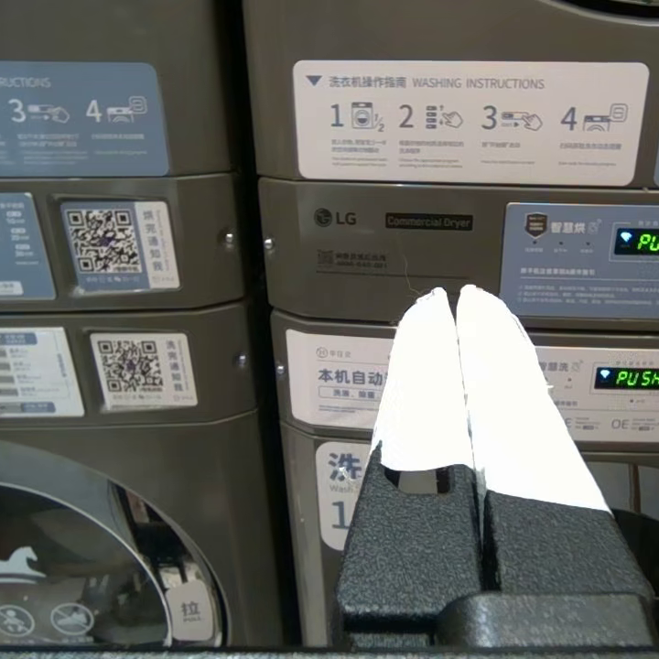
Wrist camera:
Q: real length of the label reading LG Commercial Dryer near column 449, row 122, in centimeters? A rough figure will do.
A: 28 cm
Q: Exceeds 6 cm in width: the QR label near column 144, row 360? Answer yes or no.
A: yes
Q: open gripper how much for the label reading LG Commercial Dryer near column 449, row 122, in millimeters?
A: 93 mm
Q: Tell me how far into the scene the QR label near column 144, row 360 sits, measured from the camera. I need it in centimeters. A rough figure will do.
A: 62 cm
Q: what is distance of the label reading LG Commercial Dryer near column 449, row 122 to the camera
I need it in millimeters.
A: 488 mm
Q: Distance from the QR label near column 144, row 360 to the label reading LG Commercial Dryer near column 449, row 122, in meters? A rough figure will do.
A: 0.39 m
